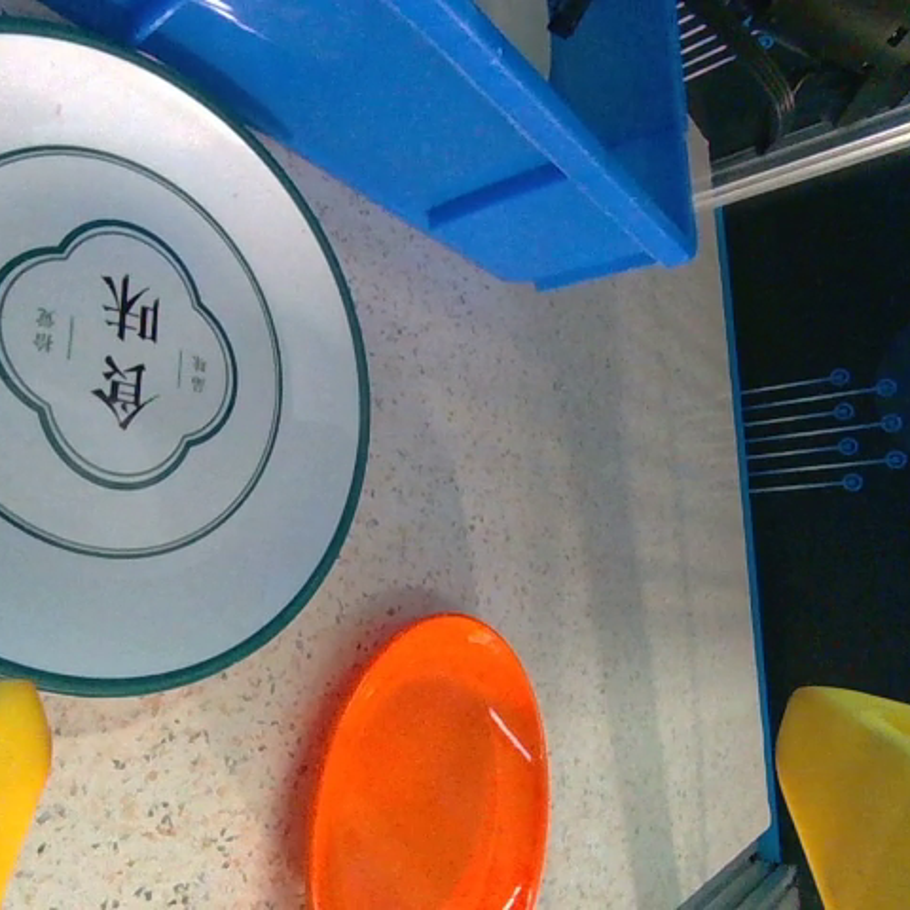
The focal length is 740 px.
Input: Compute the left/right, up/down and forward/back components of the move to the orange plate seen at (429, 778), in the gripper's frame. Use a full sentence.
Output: The TCP reaches the orange plate seen at (429, 778) after a tool-frame translation of 8 mm to the right, 178 mm down and 137 mm forward.
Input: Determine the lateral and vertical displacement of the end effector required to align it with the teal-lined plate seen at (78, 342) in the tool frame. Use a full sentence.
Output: Lining the jaws up with the teal-lined plate seen at (78, 342) requires a translation of 92 mm to the left and 9 mm up.
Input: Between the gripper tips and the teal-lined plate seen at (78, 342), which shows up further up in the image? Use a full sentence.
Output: In the image, the teal-lined plate seen at (78, 342) appears further up.
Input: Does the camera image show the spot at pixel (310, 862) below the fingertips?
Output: Yes.
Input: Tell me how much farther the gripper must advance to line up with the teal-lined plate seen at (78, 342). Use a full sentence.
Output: The gripper's remaining advance to be level with the teal-lined plate seen at (78, 342) is 124 mm.
